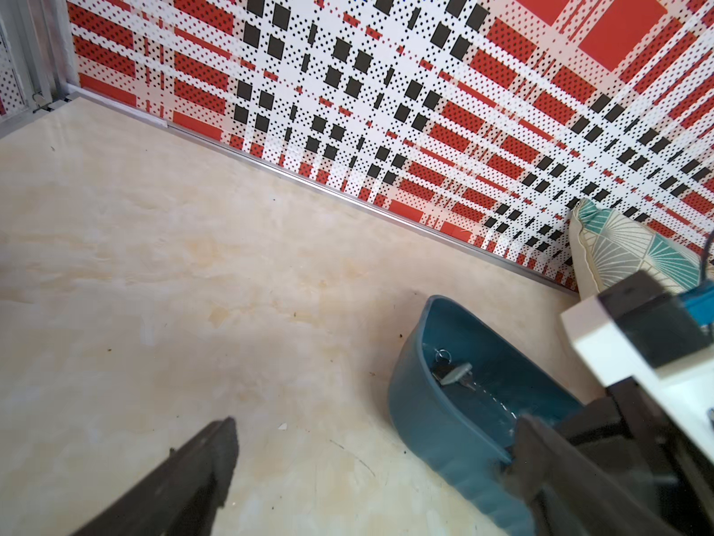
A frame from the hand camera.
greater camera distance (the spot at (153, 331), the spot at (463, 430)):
the spot at (153, 331)
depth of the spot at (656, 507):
14.1 centimetres
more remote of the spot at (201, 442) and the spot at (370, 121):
the spot at (370, 121)
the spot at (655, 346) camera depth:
13.0 centimetres
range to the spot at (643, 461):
15.1 centimetres
